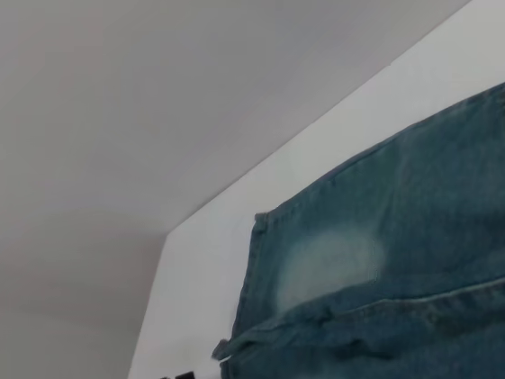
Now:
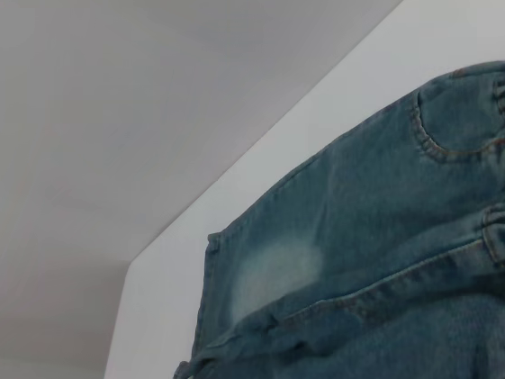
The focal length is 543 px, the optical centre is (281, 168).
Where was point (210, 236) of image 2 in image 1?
[257, 215]
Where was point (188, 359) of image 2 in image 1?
[228, 338]
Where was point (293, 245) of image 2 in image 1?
[350, 235]
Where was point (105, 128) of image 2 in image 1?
[161, 96]
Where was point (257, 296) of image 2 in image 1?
[306, 284]
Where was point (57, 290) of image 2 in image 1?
[94, 252]
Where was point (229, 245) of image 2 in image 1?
[278, 227]
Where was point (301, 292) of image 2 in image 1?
[362, 287]
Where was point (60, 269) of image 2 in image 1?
[100, 232]
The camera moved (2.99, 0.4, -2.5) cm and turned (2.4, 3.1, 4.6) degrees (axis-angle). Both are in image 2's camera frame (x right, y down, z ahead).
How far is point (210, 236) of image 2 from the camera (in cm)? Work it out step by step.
Match in image 1: (257, 215)
Lens distortion: small
With the camera's turn undone = (257, 215) rotated by (-2.4, -3.1, -4.6) degrees = (232, 241)
Parallax in x = 232 - 210 = 22 px
Pixels from centre = 232 - 281 = -49 px
Depth = (focal length * move right - pixels from centre * move ahead) / parallax = (543 * 2.99 - (-49) * (-2.5)) / 22 = (1623.57 - 122.5) / 22 = 1501.07 / 22 = 68.2 cm
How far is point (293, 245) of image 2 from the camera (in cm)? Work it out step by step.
Match in image 1: (350, 235)
Lens distortion: small
With the camera's turn undone = (350, 235) rotated by (-2.4, -3.1, -4.6) degrees = (327, 253)
Parallax in x = 327 - 293 = 34 px
Pixels from centre = 327 - 281 = 46 px
Depth = (focal length * move right - pixels from centre * move ahead) / parallax = (543 * 2.99 - 46 * (-2.5)) / 34 = (1623.57 - (-115)) / 34 = 1738.57 / 34 = 51.1 cm
